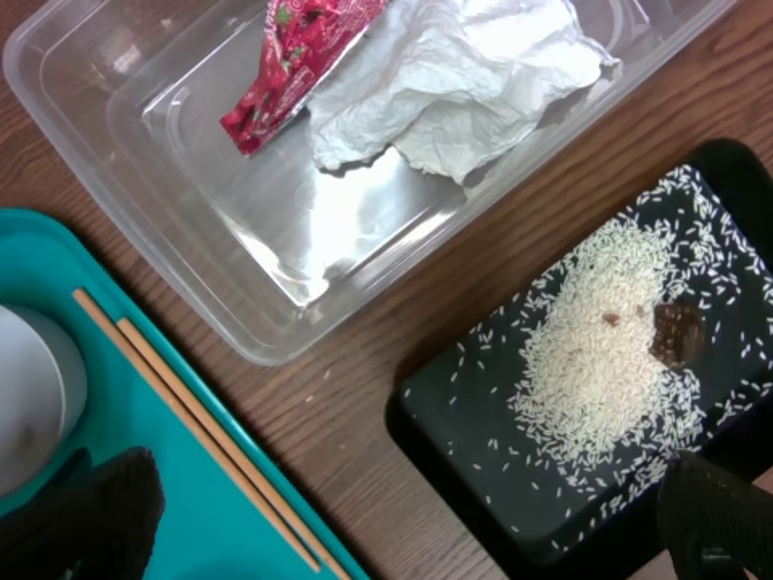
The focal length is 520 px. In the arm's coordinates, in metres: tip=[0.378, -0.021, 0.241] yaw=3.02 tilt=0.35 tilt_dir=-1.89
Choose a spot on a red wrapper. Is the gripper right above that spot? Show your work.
Red wrapper: pixel (313, 26)
Where the gripper would land: (382, 308)
Error right in the picture ~ -0.040 m
Error up in the picture ~ 0.161 m
Picture right, in the arm's axes = (cos(yaw), sin(yaw)) = (cos(3.02), sin(3.02)) = (-0.993, 0.121)
Picture up, in the arm's axes = (-sin(yaw), cos(yaw)) = (-0.121, -0.993)
Move = error right * picture right + error up * picture up = -0.040 * (-0.993, 0.121) + 0.161 * (-0.121, -0.993) = (0.020, -0.165) m
New position = tip + move = (0.378, -0.021) + (0.020, -0.165) = (0.398, -0.186) m
Length of the move = sqrt(0.020**2 + (-0.165)**2) = 0.166 m
Lined up (within 0.02 m)? 0.166 >= 0.02, so no
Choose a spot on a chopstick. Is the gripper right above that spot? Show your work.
Chopstick: pixel (99, 316)
Where the gripper would land: (382, 308)
Error right in the picture ~ -0.179 m
Error up in the picture ~ -0.004 m
Picture right, in the arm's axes = (cos(yaw), sin(yaw)) = (cos(3.02), sin(3.02)) = (-0.993, 0.121)
Picture up, in the arm's axes = (-sin(yaw), cos(yaw)) = (-0.121, -0.993)
Move = error right * picture right + error up * picture up = -0.179 * (-0.993, 0.121) + (-0.004) * (-0.121, -0.993) = (0.178, -0.018) m
New position = tip + move = (0.378, -0.021) + (0.178, -0.018) = (0.556, -0.039) m
Length of the move = sqrt(0.178**2 + (-0.018)**2) = 0.179 m
Lined up (within 0.02 m)? 0.179 >= 0.02, so no
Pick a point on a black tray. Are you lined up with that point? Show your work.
Black tray: pixel (754, 440)
Where the gripper would land: (382, 308)
Error right in the picture ~ 0.250 m
Error up in the picture ~ -0.088 m
Picture right, in the arm's axes = (cos(yaw), sin(yaw)) = (cos(3.02), sin(3.02)) = (-0.993, 0.121)
Picture up, in the arm's axes = (-sin(yaw), cos(yaw)) = (-0.121, -0.993)
Move = error right * picture right + error up * picture up = 0.250 * (-0.993, 0.121) + (-0.088) * (-0.121, -0.993) = (-0.238, 0.118) m
New position = tip + move = (0.378, -0.021) + (-0.238, 0.118) = (0.140, 0.097) m
Length of the move = sqrt((-0.238)**2 + 0.118**2) = 0.266 m
Lined up (within 0.02 m)? 0.266 >= 0.02, so no
